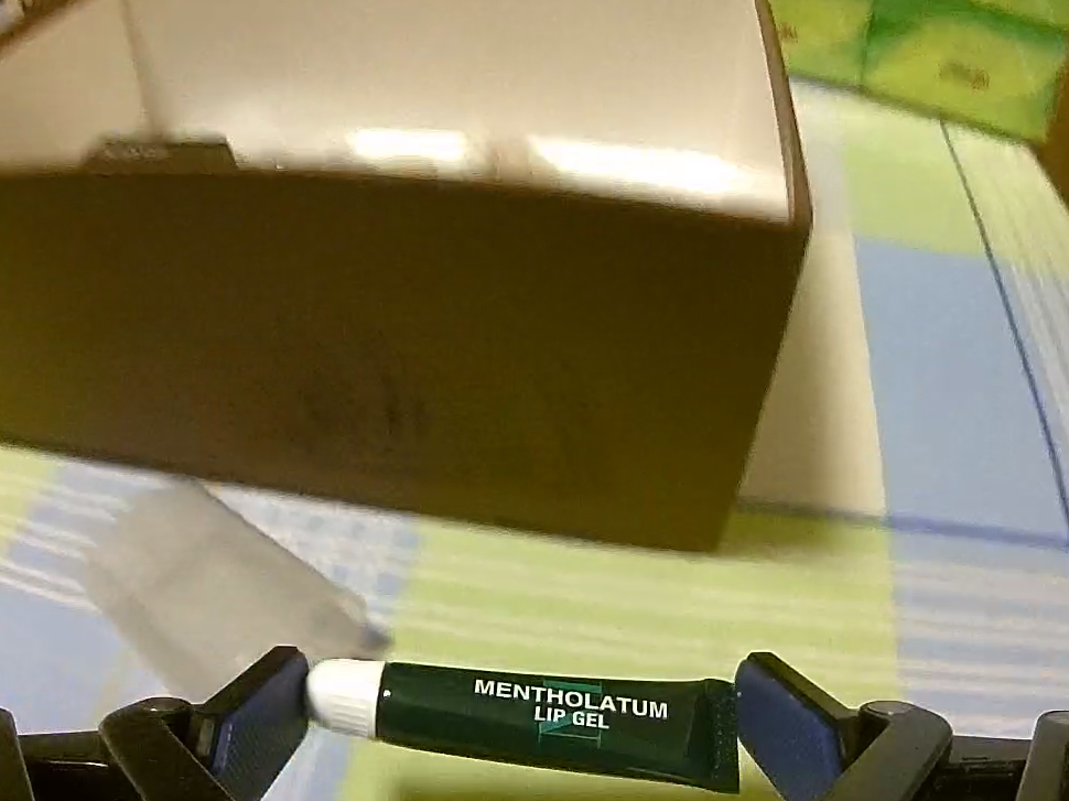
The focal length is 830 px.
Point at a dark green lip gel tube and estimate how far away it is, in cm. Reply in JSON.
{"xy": [669, 732], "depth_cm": 12.0}
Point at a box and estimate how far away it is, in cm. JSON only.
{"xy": [467, 244], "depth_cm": 17.6}
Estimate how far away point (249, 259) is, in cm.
19.0
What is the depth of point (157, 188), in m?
0.178
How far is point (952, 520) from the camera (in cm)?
25.0
